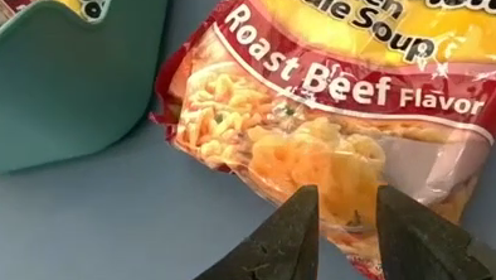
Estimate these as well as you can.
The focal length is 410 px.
**Depth to the teal bin at [25, 96], please. (Unit: cm) No need to be exact.**
15 cm

**How far is the teal bin at [25, 96] displaced sideways from the gripper fingers, in cm? No need to be exact.**
Left 11 cm

**Looking down the gripper's axis, how far ahead of the tips is the red-and-yellow Roast Beef Maruchan packet at [336, 87], in cm? No need to be exact.**
2 cm

